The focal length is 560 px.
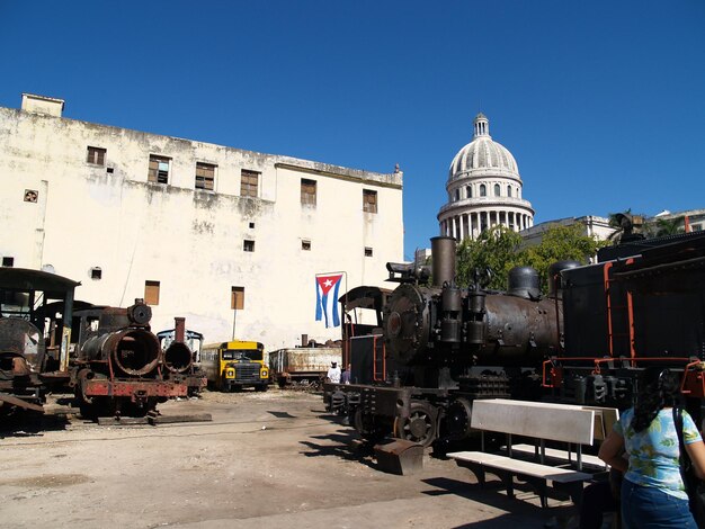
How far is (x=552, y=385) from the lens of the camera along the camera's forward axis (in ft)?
28.1

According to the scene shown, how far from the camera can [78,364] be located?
49.0 feet

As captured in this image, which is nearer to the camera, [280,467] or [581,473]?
[581,473]

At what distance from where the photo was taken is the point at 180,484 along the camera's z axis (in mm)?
7363

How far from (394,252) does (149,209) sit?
1448 cm

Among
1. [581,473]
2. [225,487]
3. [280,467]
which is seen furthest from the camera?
[280,467]

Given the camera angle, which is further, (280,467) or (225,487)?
(280,467)

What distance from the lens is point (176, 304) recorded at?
2911cm

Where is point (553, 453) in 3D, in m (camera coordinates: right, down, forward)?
(2.58, 2.42, 7.16)

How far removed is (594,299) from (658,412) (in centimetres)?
538

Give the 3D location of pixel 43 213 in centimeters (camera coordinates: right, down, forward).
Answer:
(-1480, -245, 2672)

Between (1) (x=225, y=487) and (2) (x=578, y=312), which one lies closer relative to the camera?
(1) (x=225, y=487)

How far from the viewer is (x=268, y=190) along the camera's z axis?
1270 inches

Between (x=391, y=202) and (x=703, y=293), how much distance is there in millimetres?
29011

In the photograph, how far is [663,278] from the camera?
6.90 m

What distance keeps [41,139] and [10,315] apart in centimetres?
1723

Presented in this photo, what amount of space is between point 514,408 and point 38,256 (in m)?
25.7

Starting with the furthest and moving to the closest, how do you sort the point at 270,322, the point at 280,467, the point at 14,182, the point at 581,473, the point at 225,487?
the point at 270,322 > the point at 14,182 > the point at 280,467 > the point at 225,487 > the point at 581,473

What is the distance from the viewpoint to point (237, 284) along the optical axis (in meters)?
30.8

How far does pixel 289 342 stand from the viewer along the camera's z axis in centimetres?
3161

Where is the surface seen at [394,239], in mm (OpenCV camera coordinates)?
(2644, -1586, 34938)

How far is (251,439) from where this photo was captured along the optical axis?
37.6 ft

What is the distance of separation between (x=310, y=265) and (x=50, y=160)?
565 inches
